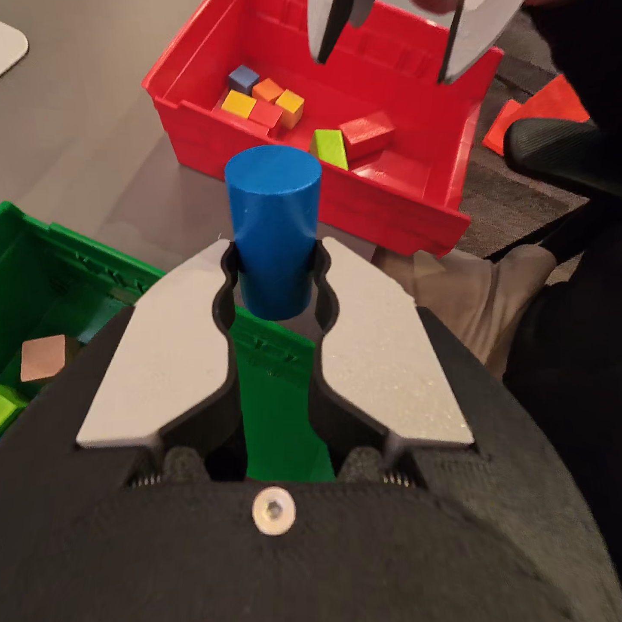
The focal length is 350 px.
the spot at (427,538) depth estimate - 0.052 m
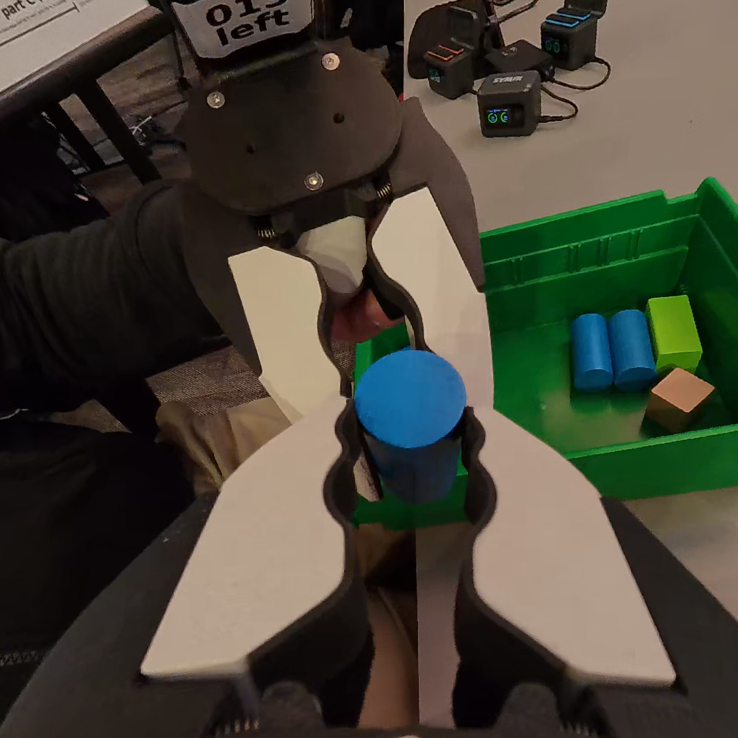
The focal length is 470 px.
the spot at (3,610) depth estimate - 0.250 m
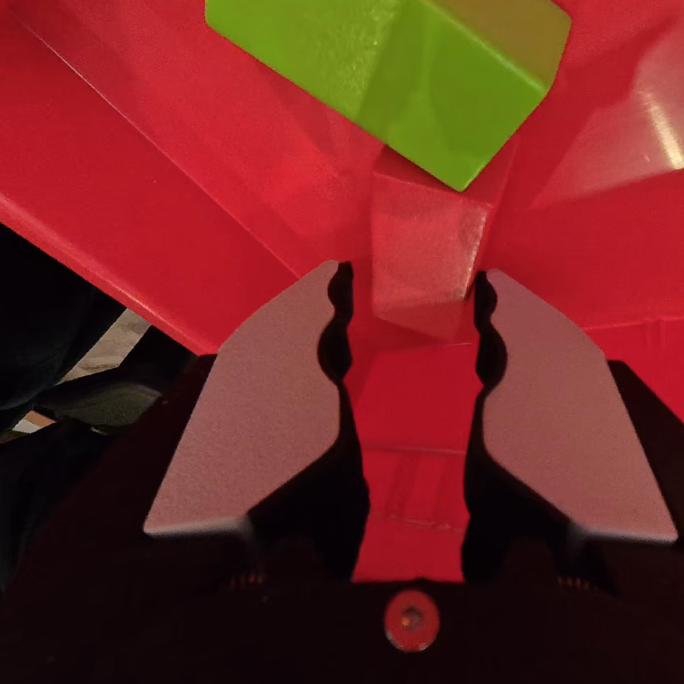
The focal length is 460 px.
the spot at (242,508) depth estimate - 0.069 m
